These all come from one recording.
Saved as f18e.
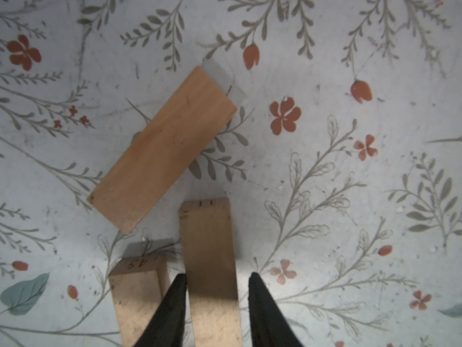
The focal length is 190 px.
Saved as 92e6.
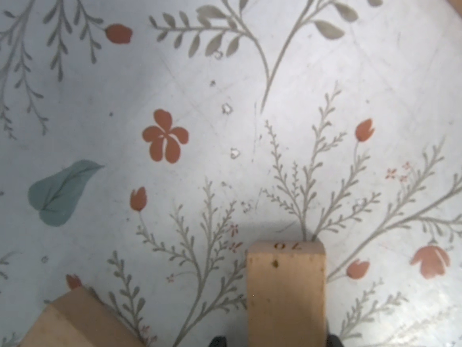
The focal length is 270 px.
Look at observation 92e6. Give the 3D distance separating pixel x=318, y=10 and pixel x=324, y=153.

approx. 42 millimetres

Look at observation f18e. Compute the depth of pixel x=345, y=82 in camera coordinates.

approx. 98 millimetres

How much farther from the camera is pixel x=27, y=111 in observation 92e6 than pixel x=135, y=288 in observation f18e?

21 millimetres

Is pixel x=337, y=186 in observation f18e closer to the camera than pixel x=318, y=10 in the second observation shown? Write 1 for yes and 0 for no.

0

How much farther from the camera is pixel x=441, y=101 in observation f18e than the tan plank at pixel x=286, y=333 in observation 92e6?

27 millimetres

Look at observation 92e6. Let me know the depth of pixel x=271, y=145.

approx. 90 millimetres

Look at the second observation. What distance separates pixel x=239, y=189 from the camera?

approx. 93 millimetres

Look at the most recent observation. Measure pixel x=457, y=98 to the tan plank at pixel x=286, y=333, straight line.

approx. 86 millimetres

